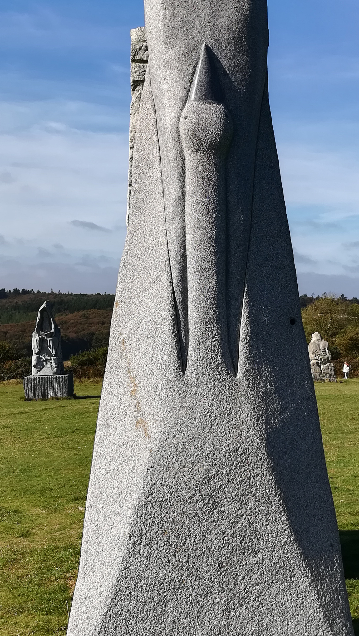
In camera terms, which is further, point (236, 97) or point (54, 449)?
point (54, 449)

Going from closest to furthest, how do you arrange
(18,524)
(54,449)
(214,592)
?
(214,592)
(18,524)
(54,449)

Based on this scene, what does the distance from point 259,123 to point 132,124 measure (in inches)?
27.5

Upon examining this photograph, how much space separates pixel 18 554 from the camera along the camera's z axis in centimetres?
618

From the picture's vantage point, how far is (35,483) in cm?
883

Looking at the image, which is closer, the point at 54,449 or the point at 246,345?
the point at 246,345

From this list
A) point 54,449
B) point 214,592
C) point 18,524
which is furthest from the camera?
point 54,449

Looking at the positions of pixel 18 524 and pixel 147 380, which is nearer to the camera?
pixel 147 380

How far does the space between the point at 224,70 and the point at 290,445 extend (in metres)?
1.84

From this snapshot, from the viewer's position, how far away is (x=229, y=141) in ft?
10.8

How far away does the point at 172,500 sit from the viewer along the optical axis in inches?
127

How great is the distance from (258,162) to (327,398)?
12914 mm

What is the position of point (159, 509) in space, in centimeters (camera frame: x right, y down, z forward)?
(-9, 87, 321)

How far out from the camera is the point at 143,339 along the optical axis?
3.36 metres

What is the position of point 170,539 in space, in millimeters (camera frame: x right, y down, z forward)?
(-38, 1002, 3210)

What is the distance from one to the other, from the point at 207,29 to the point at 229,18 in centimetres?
12

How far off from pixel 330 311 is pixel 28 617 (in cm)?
3526

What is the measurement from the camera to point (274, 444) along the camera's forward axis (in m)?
3.25

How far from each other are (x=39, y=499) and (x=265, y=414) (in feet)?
18.0

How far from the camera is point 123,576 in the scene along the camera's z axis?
10.5 ft

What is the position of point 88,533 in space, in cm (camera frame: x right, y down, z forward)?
(-44, 103, 338)

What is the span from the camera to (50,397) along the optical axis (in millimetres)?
16563

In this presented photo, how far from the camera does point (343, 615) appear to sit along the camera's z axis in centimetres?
325
